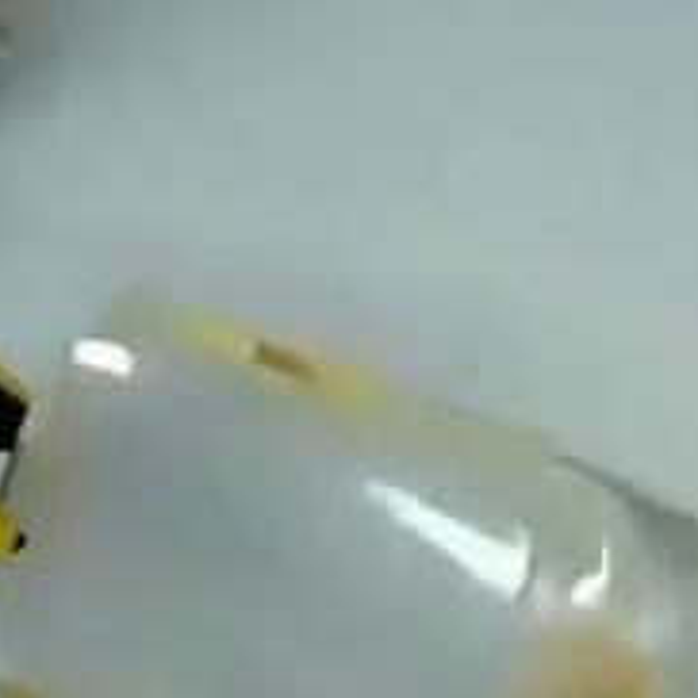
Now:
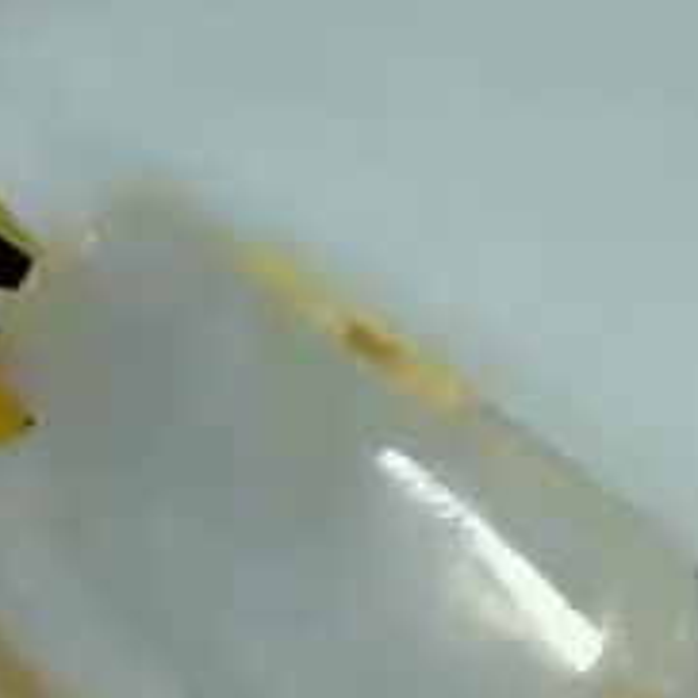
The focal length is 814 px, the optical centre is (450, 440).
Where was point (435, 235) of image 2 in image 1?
[392, 276]
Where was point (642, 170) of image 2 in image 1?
[565, 162]
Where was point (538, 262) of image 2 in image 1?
[485, 274]
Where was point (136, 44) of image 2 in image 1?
[122, 175]
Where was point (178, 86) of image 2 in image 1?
[161, 203]
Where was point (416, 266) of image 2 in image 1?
[379, 308]
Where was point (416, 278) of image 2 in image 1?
[381, 319]
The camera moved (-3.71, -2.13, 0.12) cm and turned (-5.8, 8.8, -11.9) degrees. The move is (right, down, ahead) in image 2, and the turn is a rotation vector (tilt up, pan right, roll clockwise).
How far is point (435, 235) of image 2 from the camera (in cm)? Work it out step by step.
Same point in image 1: (392, 276)
Lens distortion: small
Without the rotation = (392, 276) rotated by (5.8, -8.8, 11.9) degrees = (307, 162)
Disparity in x = 307 − 435 = -128 px
Pixels from centre = 307 − 450 = -143 px
Depth = (focal length × move right − pixels from centre × move ahead) / disparity = (814 × (-3.71) − (-143) × 0.12) / (-128) = (-3019.94 − (-17.16)) / (-128) = -3002.78 / (-128) = 23.5 cm
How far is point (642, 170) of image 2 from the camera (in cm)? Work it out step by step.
Same point in image 1: (565, 162)
Lens distortion: too large to triangulate
Depth ≈ 22.1 cm
